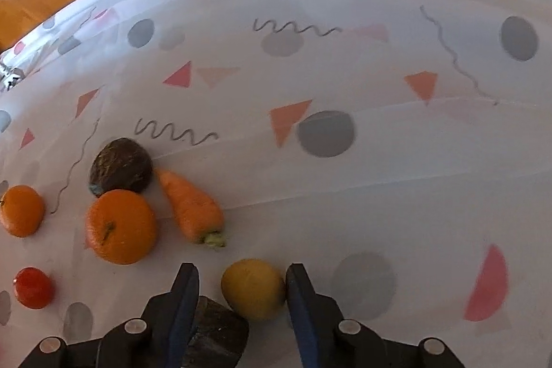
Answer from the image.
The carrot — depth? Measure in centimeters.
around 13.5 centimetres
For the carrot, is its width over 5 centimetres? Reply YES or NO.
NO
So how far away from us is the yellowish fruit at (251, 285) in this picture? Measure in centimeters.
around 11.0 centimetres
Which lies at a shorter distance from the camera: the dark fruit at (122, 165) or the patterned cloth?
the patterned cloth
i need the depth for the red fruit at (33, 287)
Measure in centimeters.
around 14.8 centimetres
